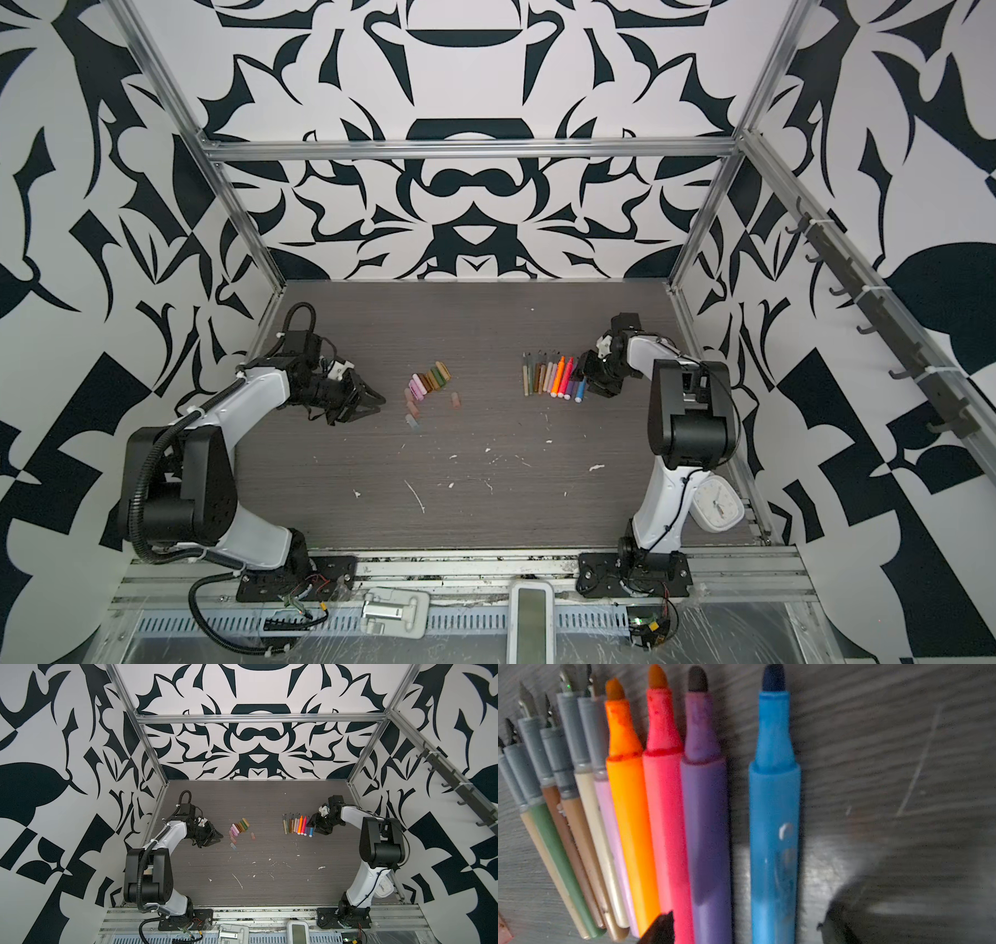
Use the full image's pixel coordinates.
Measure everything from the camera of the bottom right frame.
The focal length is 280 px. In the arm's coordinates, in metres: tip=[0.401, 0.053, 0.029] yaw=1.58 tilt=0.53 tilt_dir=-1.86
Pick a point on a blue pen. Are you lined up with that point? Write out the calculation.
Blue pen: at (774, 840)
Going straight down, the gripper lands at: (752, 920)
Gap right in the picture ≈ 0.007 m
Gap up in the picture ≈ 0.031 m
Picture right, in the arm's axes = (cos(yaw), sin(yaw)) = (cos(1.58), sin(1.58)) = (-0.009, 1.000)
Picture up, in the arm's axes = (-sin(yaw), cos(yaw)) = (-1.000, -0.009)
Move = gap right × picture right + gap up × picture up = 0.007 × (-0.009, 1.000) + 0.031 × (-1.000, -0.009) = (-0.031, 0.007) m
New position = tip + move = (0.401, 0.053) + (-0.031, 0.007) = (0.370, 0.060) m
Length of the move = √((-0.031)² + 0.007²) = 0.032 m
Lined up (within 0.02 m)? 0.032 ≥ 0.02, so no
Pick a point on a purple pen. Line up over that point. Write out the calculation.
Purple pen: at (707, 840)
Going straight down, the gripper lands at: (752, 920)
Gap right in the picture ≈ -0.016 m
Gap up in the picture ≈ 0.026 m
Picture right, in the arm's axes = (cos(yaw), sin(yaw)) = (cos(1.58), sin(1.58)) = (-0.009, 1.000)
Picture up, in the arm's axes = (-sin(yaw), cos(yaw)) = (-1.000, -0.009)
Move = gap right × picture right + gap up × picture up = -0.016 × (-0.009, 1.000) + 0.026 × (-1.000, -0.009) = (-0.026, -0.016) m
New position = tip + move = (0.401, 0.053) + (-0.026, -0.016) = (0.375, 0.037) m
Length of the move = √((-0.026)² + (-0.016)²) = 0.031 m
Lined up before moving (within 0.02 m)? 0.031 ≥ 0.02, so no
